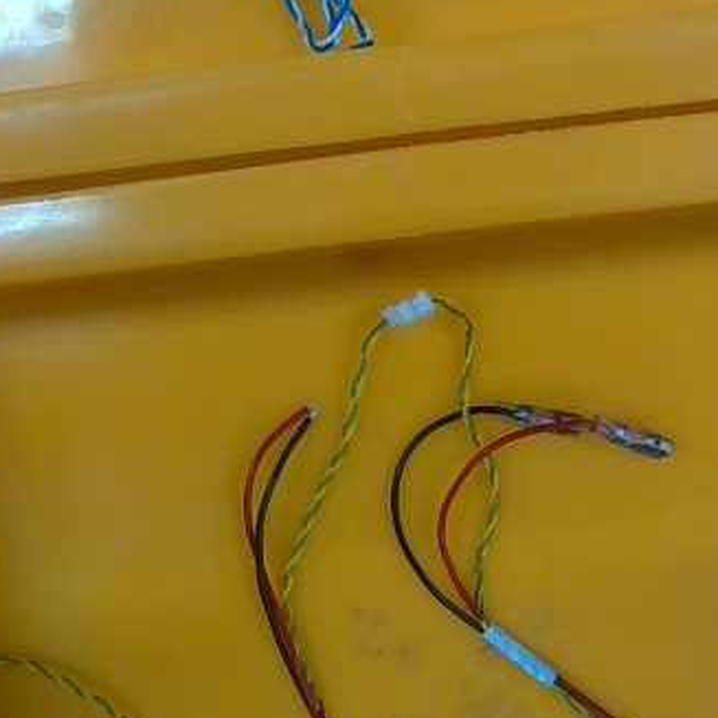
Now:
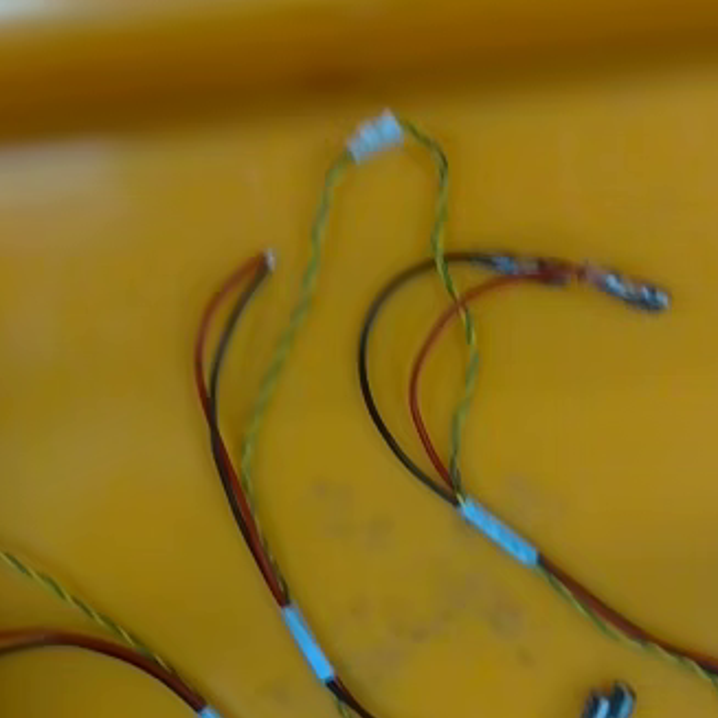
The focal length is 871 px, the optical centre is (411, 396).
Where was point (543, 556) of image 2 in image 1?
[560, 677]
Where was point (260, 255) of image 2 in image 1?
[304, 409]
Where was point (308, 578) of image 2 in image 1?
[343, 699]
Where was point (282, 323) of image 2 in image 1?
[322, 468]
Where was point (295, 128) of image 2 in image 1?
[337, 298]
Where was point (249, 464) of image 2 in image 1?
[290, 594]
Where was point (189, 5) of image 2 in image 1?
[267, 240]
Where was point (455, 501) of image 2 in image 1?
[479, 628]
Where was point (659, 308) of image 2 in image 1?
[663, 455]
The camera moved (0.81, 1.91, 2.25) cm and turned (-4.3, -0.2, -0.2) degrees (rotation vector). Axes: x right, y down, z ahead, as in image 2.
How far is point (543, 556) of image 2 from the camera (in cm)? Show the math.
Same point in image 1: (560, 677)
Lens distortion: small
Corrected for the turn = (560, 677) rotated by (4.3, 0.2, 0.2) degrees = (559, 607)
Shift in y = 607 - 556 = 51 px
Pixels from centre = 607 - 396 = 211 px
Depth = (focal length * move down - pixels from centre * move ahead) / shift = (871 * 1.91 - 211 * 2.25) / 51 = (1663.61 - 474.75) / 51 = 1188.86 / 51 = 23.3 cm
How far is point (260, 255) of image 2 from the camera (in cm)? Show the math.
Same point in image 1: (304, 409)
Lens distortion: small
Corrected for the turn = (304, 409) rotated by (4.3, 0.2, 0.2) degrees = (307, 343)
Shift in y = 343 - 255 = 88 px
Pixels from centre = 343 - 396 = -53 px
Depth = (focal length * move down - pixels from centre * move ahead) / shift = (871 * 1.91 - (-53) * 2.25) / 88 = (1663.61 - (-119.25)) / 88 = 1782.86 / 88 = 20.3 cm
